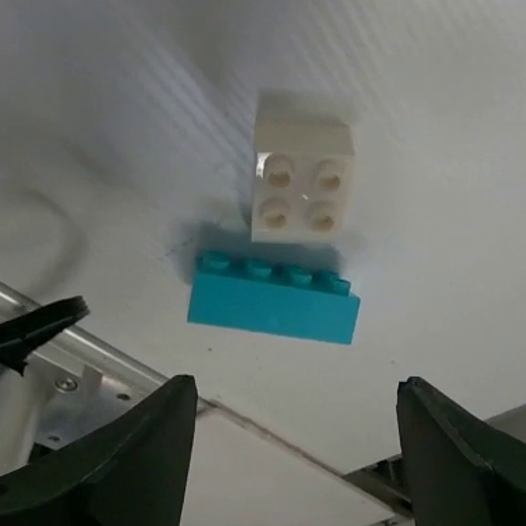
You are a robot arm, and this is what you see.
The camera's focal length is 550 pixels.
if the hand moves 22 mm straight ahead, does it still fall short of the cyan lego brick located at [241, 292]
Yes
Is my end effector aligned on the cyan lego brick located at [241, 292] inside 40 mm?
Yes
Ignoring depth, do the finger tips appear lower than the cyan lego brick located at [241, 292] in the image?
Yes
